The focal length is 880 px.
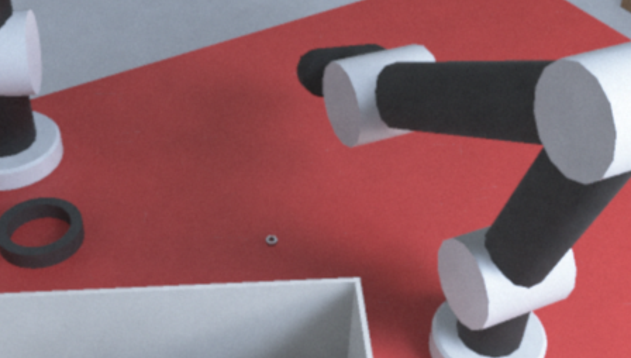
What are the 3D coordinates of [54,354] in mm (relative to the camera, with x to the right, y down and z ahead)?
(-257, 173, 896)

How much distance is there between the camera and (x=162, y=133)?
130.3 centimetres

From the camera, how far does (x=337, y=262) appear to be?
3.668ft

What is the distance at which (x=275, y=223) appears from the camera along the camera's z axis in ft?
3.833

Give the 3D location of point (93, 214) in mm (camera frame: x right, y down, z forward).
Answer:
(-287, 46, 1169)

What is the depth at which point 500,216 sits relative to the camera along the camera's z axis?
85.3cm

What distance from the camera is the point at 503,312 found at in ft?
2.902

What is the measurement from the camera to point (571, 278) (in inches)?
35.69

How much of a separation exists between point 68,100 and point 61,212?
26.5 cm

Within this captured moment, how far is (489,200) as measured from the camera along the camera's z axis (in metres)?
1.217

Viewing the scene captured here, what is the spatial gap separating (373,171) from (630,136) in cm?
63.9

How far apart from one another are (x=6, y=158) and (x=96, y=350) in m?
0.403

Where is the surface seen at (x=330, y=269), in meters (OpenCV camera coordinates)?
(0.019, 0.114, 1.108)

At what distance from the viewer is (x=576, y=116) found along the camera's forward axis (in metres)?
0.666

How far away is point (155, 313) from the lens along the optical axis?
2.854 feet
